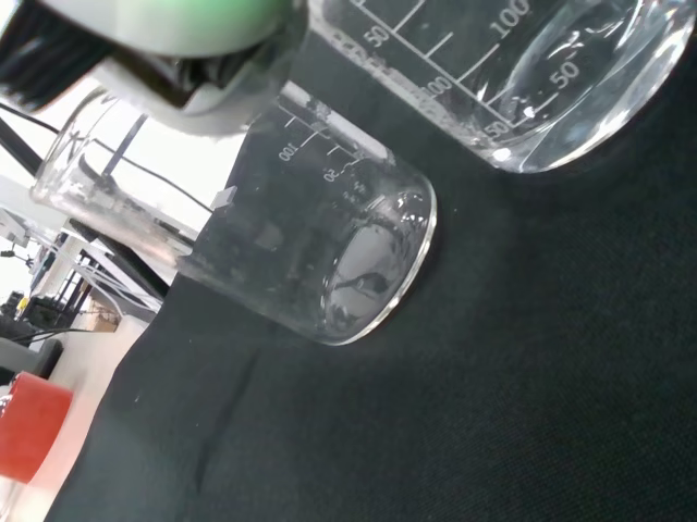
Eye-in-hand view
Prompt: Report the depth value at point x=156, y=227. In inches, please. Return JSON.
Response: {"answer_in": 7}

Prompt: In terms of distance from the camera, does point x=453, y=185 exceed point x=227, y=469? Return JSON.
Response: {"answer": false}

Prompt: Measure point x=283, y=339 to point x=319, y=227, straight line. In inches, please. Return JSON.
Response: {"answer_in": 3}

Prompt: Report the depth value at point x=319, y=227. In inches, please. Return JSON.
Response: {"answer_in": 7}

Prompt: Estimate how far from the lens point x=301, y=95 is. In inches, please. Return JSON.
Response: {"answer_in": 7}

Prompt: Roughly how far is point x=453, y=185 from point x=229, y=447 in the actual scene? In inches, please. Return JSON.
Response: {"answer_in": 5}

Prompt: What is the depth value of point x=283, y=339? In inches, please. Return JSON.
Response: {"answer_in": 10}

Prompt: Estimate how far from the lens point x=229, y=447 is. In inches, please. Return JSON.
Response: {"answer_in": 9}

